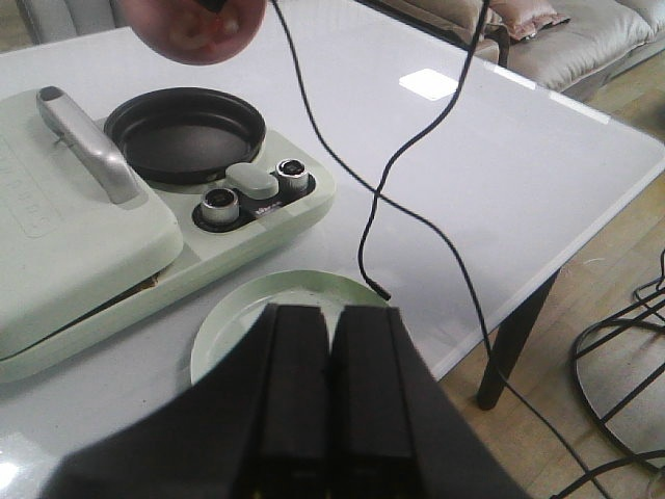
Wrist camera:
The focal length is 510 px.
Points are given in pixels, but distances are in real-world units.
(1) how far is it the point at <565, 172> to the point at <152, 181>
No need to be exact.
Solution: 53 cm
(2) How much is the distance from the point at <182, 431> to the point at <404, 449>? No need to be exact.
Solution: 3 cm
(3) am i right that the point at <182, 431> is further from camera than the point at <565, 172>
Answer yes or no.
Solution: no
